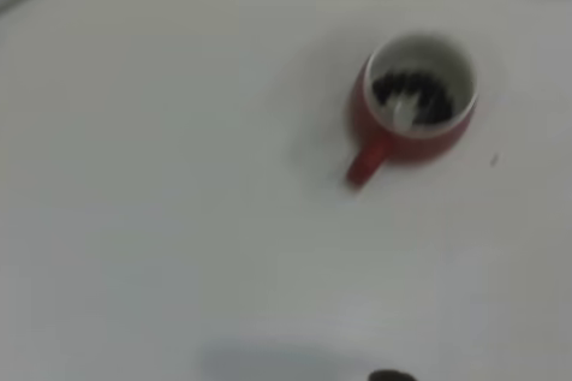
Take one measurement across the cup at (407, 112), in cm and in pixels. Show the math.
Physical span ≈ 8.2 cm
Edge pixels: (360, 105), (469, 122)
Apparent span = √((469 - 360)² + (122 - 105)²) = 110 px
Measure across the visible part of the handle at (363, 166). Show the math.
Physical span ≈ 4.8 cm
Edge pixels: (349, 184), (388, 135)
Apparent span = √((388 - 349)² + (184 - 135)²) = 63 px
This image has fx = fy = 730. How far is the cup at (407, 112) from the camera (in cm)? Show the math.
Distance = focal length · physical span / apparent span = 730 · 8.2 / 110 = 54.4 cm
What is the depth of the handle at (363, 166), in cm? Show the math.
Distance = focal length · physical span / apparent span = 730 · 4.8 / 63 = 55.6 cm
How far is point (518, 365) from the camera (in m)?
0.585
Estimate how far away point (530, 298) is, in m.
0.592
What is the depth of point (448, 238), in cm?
60.3
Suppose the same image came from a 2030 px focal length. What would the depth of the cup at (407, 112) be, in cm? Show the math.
Distance = focal length · physical span / apparent span = 2030 · 8.2 / 110 = 151.3 cm
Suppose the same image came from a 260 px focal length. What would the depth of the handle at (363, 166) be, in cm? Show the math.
Distance = focal length · physical span / apparent span = 260 · 4.8 / 63 = 19.8 cm
